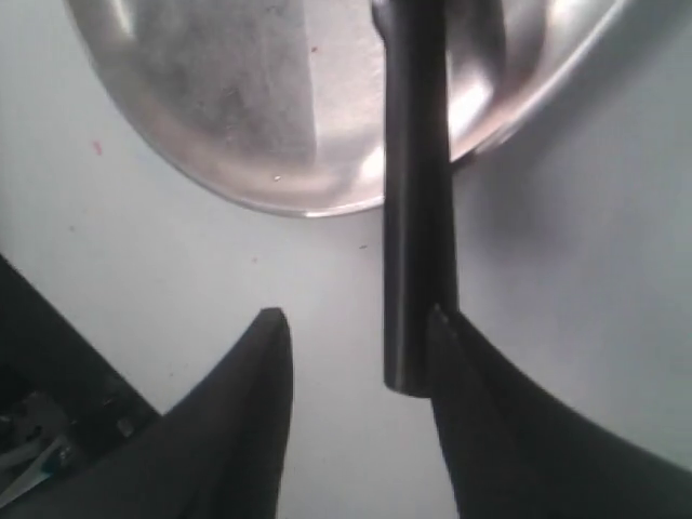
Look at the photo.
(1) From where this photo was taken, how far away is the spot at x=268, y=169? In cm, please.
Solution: 20.9cm
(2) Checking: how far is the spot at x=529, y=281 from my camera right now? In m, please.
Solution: 0.161m
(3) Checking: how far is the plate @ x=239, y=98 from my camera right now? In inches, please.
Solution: 8.5in
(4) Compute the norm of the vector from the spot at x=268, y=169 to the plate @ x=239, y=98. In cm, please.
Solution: 3.2cm
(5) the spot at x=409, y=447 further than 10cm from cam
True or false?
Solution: true
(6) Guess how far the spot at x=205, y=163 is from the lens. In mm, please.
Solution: 223mm
